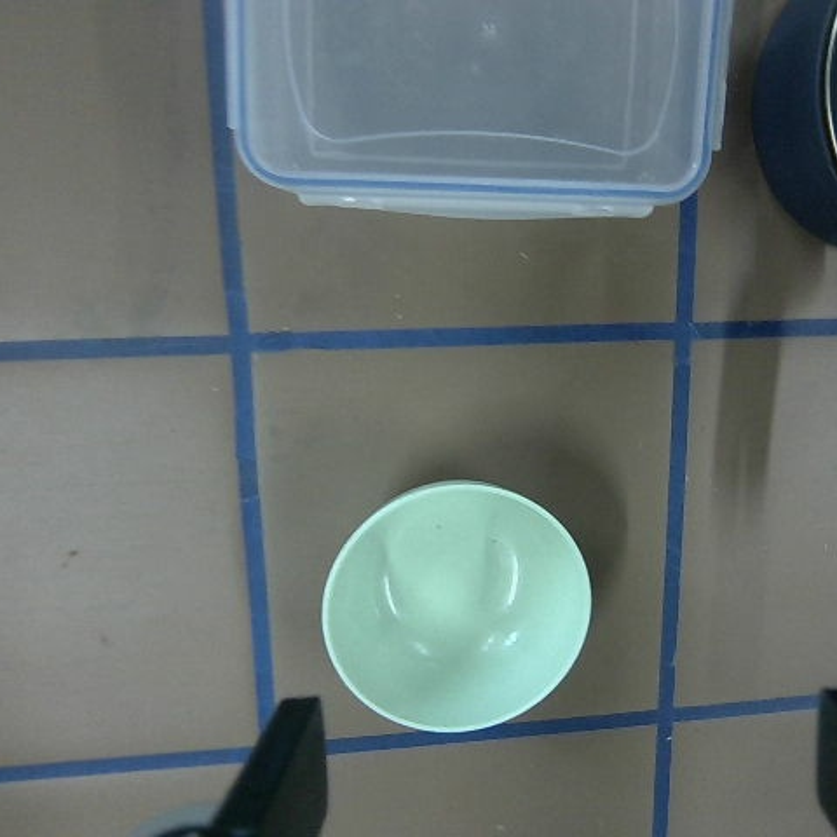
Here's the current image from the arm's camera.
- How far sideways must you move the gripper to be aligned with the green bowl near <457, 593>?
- left: 4.0 centimetres
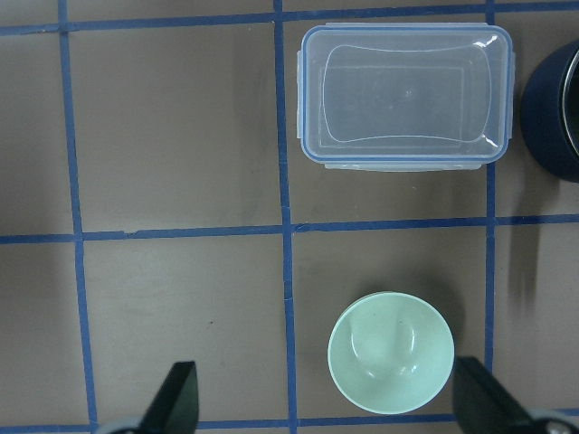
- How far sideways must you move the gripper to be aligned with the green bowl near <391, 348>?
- right: 10.5 centimetres
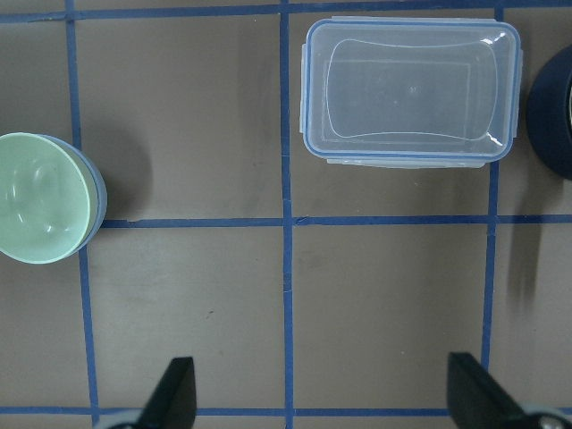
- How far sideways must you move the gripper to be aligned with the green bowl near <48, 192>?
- left: 29.0 centimetres
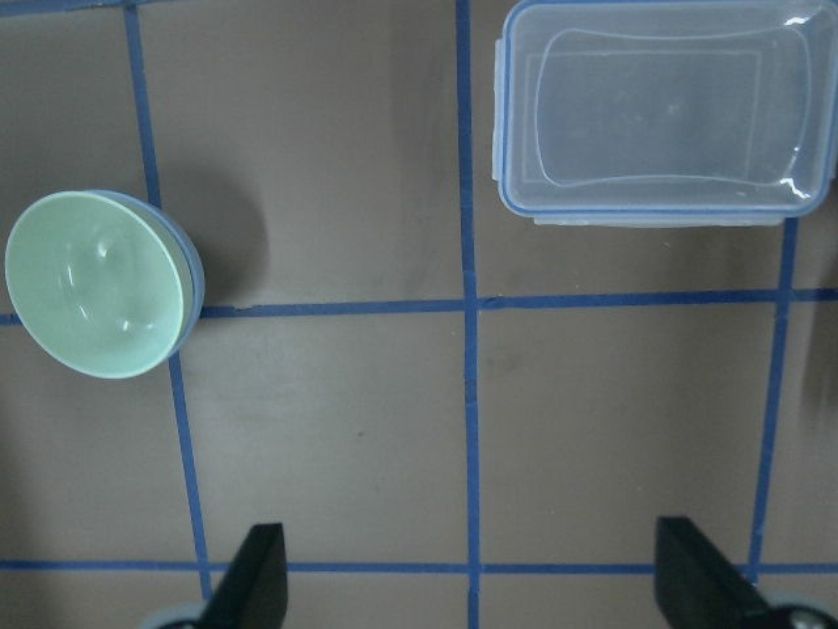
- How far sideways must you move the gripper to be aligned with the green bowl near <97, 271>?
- left: 26.8 centimetres
